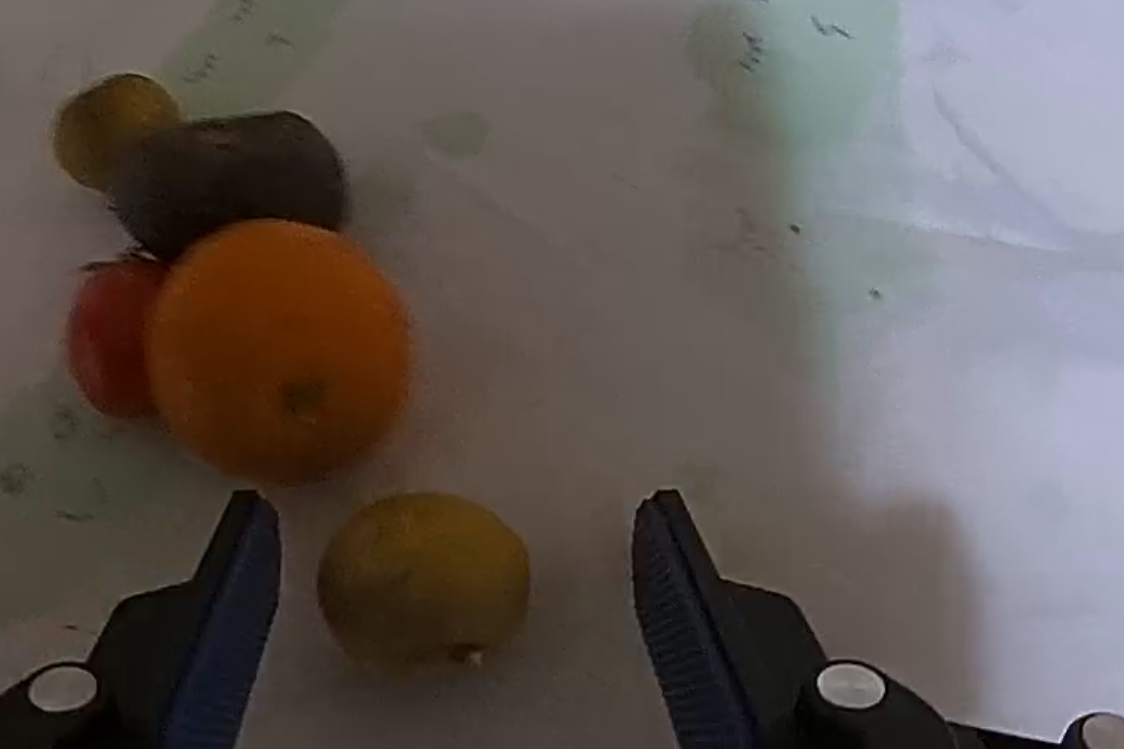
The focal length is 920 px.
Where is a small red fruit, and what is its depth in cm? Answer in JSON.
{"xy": [116, 295], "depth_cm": 14.4}
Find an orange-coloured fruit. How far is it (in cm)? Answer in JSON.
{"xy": [273, 341], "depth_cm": 12.2}
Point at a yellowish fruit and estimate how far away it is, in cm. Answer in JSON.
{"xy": [421, 583], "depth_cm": 10.9}
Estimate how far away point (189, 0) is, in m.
0.22
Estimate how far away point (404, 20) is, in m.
0.20
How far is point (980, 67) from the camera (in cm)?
16.0
